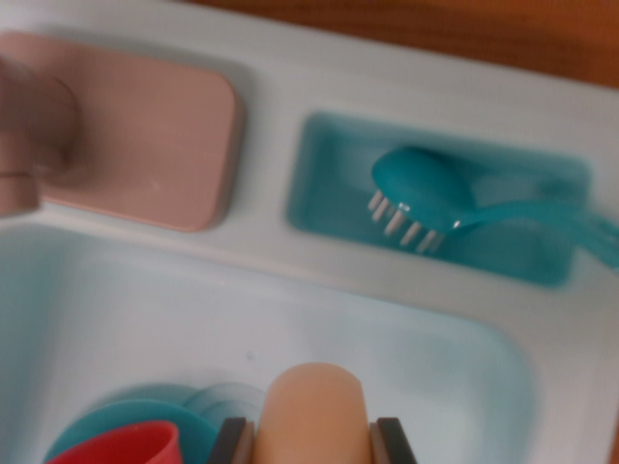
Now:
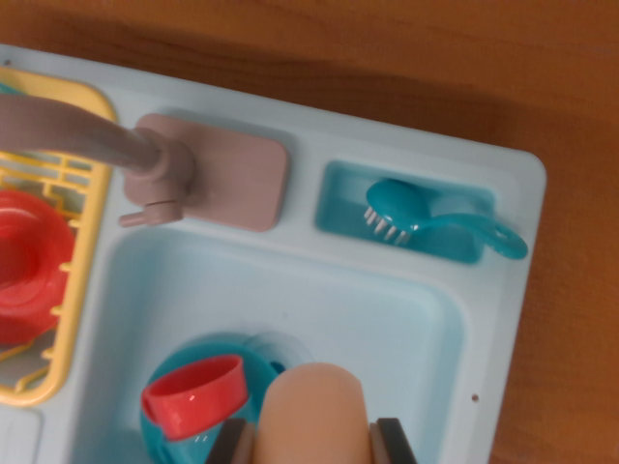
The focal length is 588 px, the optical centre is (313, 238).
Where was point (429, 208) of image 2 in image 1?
[475, 193]
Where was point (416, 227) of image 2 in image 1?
[457, 224]
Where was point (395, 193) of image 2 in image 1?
[419, 168]
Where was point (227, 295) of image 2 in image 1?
[163, 326]
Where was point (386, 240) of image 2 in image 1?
[404, 245]
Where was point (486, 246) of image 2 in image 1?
[580, 256]
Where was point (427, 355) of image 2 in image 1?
[464, 419]
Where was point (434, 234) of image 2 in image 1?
[482, 236]
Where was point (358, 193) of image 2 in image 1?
[359, 172]
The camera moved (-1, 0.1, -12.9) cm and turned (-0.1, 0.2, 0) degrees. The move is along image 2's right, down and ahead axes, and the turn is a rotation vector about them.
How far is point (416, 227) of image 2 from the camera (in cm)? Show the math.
Match in image 1: (457, 224)
Lens distortion: small
Without the rotation = (457, 224) rotated by (0.1, -0.2, 0) degrees = (455, 223)
Shift in x = 455 − 416 = 39 px
Pixels from centre = 455 − 313 = 142 px
Depth = (focal length × move right − pixels from centre × move ahead) ÷ shift = (588 × (-1) − 142 × (-12.9)) ÷ 39 = (-588 − (-1831.8)) ÷ 39 = 1243.8 ÷ 39 = 31.9 cm
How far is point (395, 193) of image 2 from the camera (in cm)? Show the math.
Match in image 1: (419, 168)
Lens distortion: small
Without the rotation = (419, 168) rotated by (0.1, -0.2, 0) degrees = (417, 167)
Shift in y = 167 − 193 = -26 px
Pixels from centre = 167 − 238 = -71 px
Depth = (focal length × move down − pixels from centre × move ahead) ÷ shift = (588 × 0.1 − (-71) × (-12.9)) ÷ (-26) = (58.8 − 915.9) ÷ (-26) = -857.1 ÷ (-26) = 33.0 cm
